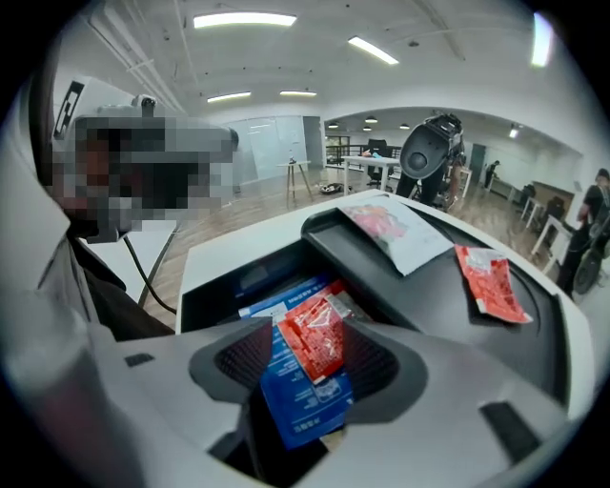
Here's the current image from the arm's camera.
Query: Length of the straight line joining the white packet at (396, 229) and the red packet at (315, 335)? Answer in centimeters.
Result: 10.6 cm.
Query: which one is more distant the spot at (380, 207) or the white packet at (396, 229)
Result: The spot at (380, 207).
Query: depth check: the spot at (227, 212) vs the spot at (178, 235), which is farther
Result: The spot at (227, 212).
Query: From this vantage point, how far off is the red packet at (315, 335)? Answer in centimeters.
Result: 10.4 cm.
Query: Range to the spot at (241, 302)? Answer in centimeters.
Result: 13.9 cm.
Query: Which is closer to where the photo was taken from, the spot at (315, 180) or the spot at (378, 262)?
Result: The spot at (378, 262).
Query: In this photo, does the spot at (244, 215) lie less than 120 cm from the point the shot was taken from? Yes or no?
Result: No.
